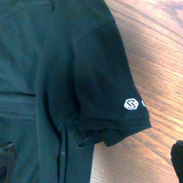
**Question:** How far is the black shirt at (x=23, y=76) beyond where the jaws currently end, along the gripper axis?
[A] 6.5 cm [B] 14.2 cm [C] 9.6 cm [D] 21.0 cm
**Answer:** [B] 14.2 cm

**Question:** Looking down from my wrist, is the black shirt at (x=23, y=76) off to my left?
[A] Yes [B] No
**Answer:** [A] Yes

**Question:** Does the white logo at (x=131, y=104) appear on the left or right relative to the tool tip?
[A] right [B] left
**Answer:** [A] right

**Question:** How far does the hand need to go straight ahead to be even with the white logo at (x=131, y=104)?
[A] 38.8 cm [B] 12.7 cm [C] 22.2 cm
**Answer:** [B] 12.7 cm

